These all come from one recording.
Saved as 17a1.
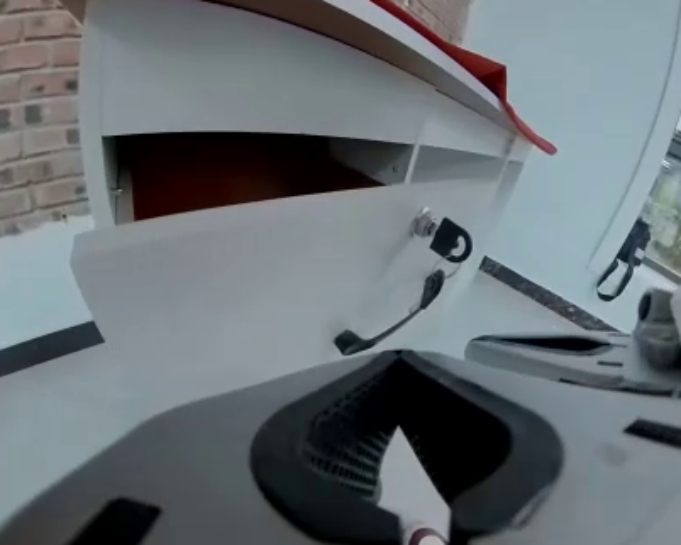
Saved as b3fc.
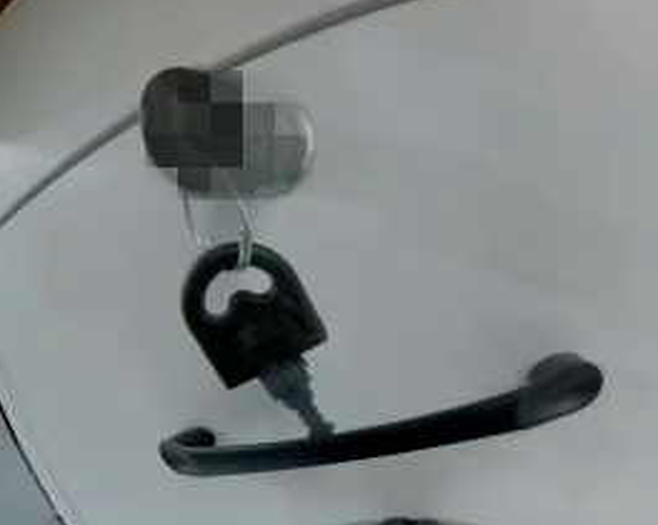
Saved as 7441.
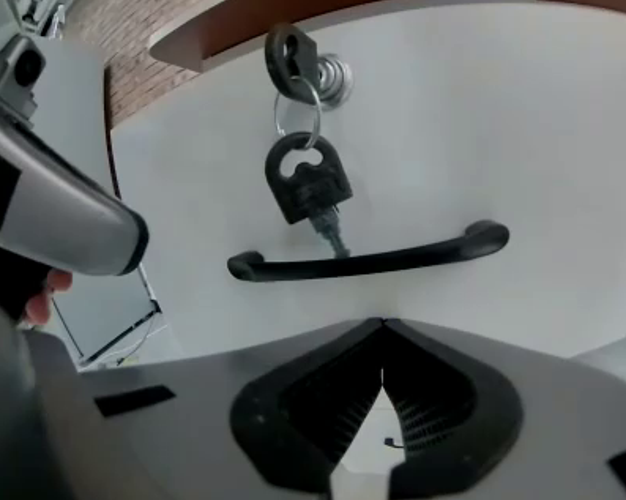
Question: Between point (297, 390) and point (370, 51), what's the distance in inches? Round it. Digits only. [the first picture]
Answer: 9

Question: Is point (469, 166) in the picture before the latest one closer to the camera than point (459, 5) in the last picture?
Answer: Yep

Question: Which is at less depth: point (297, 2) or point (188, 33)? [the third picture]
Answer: point (297, 2)

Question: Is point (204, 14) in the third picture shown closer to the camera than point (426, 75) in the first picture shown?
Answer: Yep

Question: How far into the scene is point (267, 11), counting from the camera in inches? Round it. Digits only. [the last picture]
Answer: 5

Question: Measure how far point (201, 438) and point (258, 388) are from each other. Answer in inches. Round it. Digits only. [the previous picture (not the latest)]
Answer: 1

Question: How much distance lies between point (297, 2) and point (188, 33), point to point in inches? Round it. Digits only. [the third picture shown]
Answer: 4

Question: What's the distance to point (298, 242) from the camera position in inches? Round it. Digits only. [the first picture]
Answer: 10

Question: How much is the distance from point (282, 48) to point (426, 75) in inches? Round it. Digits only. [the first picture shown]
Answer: 6

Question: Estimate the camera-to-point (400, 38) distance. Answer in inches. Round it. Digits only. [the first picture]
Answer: 5

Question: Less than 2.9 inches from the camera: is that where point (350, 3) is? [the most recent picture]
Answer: Nope

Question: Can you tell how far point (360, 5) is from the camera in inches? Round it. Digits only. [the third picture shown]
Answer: 5

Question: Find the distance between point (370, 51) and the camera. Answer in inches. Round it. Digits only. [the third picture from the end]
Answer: 6

